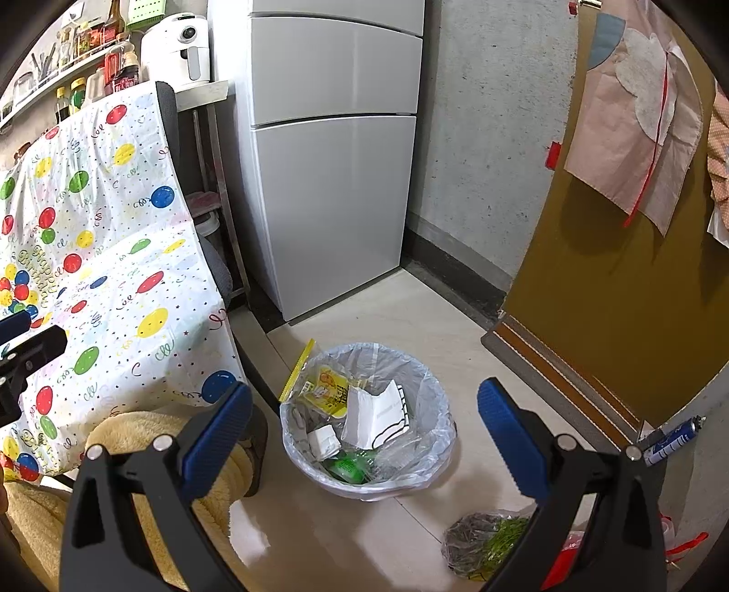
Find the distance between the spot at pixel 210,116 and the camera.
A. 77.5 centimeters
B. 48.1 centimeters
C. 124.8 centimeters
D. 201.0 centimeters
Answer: B
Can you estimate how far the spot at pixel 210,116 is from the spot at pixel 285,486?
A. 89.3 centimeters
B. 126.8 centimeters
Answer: A
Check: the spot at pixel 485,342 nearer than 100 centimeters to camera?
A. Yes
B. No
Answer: A
